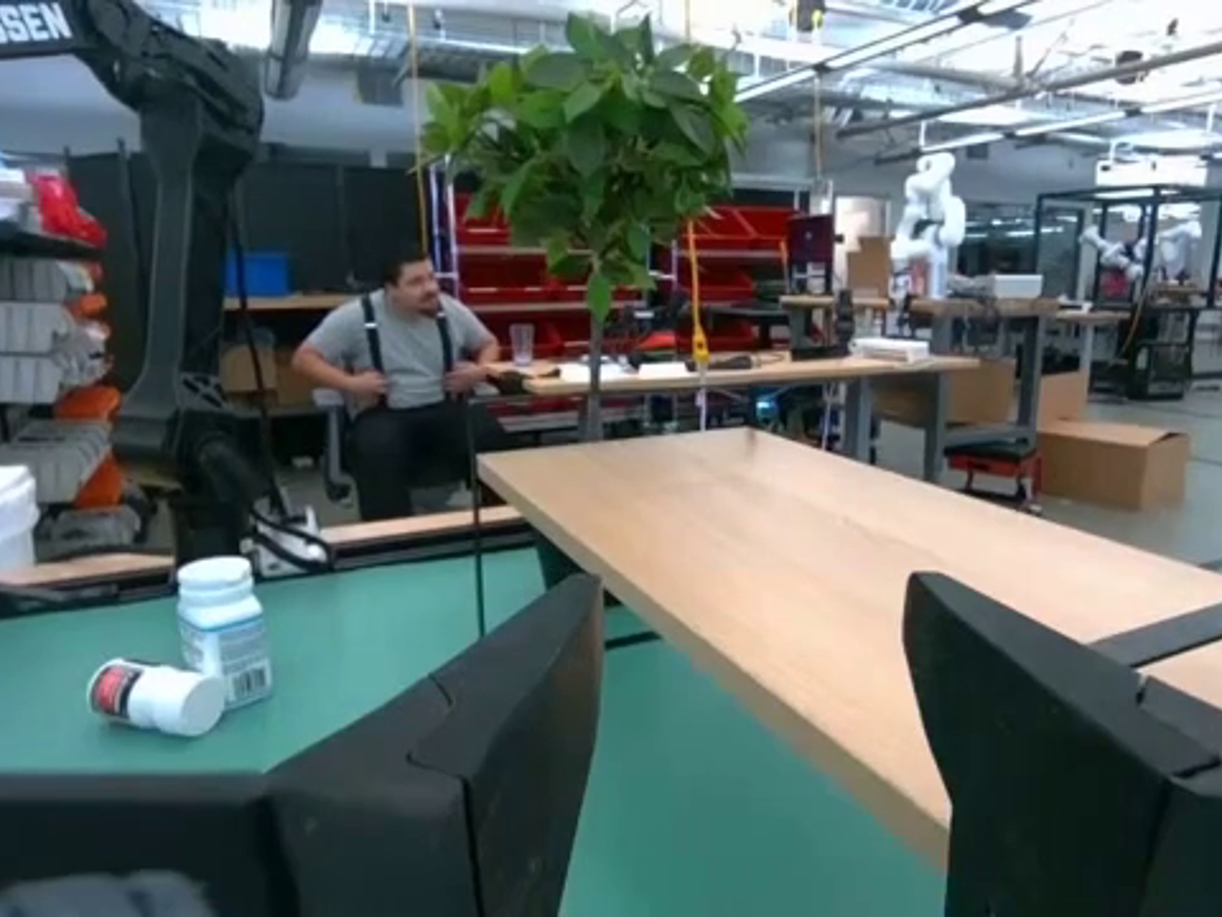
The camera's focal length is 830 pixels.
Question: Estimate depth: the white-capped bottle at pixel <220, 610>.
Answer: Approximately 47.4 centimetres

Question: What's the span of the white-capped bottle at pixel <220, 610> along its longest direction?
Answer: Approximately 8.9 centimetres

